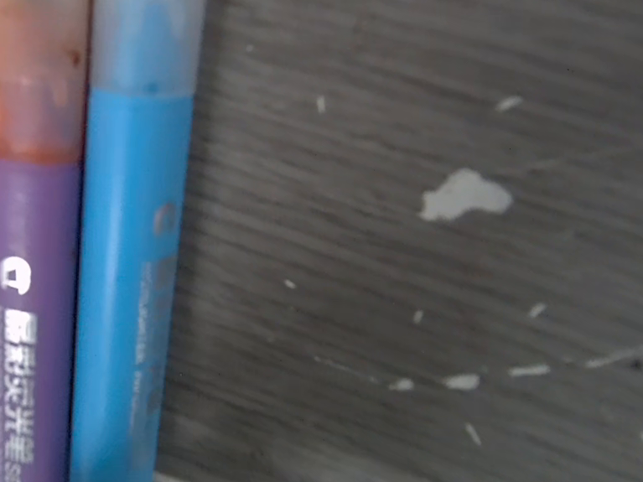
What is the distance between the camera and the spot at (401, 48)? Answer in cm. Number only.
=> 8.5
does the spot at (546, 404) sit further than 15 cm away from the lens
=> No
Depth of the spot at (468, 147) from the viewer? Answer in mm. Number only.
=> 91
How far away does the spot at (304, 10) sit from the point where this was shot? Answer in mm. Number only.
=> 82
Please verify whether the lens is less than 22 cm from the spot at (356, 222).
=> Yes
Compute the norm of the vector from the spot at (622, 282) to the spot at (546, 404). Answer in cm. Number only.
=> 2.0
